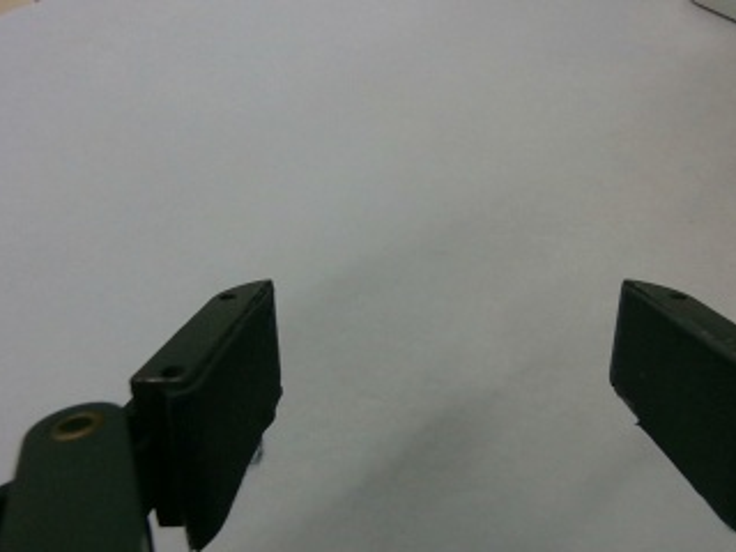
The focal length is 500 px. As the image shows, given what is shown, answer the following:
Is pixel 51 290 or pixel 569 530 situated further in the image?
pixel 51 290

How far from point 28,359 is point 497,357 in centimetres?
15.7

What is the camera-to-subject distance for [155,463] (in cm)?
7.0

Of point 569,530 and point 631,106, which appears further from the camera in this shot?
point 631,106

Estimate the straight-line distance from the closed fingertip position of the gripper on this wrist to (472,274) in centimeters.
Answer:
5.7

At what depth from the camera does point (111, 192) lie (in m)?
0.218

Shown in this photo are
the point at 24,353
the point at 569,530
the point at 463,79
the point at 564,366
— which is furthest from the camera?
the point at 463,79

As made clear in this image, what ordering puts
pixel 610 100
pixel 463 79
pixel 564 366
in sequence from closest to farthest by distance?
pixel 564 366, pixel 610 100, pixel 463 79

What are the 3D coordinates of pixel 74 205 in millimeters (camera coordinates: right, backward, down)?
(-121, -217, -29)

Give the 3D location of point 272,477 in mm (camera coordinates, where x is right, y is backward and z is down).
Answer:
(-26, -142, 56)

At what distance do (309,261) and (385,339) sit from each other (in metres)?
0.043

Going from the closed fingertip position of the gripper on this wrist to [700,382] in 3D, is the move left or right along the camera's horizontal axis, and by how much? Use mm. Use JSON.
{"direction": "right", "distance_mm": 31}

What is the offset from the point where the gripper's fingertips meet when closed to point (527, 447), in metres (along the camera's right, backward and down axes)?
(0.025, -0.021, 0.040)

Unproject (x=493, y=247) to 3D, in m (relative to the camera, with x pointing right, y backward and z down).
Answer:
(0.044, -0.172, -0.010)

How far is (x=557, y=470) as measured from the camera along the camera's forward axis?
0.423 ft

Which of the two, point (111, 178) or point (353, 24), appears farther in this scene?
point (353, 24)

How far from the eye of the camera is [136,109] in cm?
24.8

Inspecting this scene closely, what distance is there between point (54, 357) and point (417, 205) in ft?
0.447

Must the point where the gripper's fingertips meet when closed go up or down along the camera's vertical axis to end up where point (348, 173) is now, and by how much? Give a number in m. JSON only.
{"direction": "up", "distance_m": 0.049}

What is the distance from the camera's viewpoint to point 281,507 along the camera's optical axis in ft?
0.449

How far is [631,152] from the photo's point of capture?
0.604ft

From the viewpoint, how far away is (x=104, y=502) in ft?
0.179

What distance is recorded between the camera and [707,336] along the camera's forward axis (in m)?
0.071

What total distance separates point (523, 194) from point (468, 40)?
0.334 feet

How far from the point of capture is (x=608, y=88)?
0.673 ft

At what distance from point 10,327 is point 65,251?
0.111 ft

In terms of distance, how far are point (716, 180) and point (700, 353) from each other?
0.134 metres
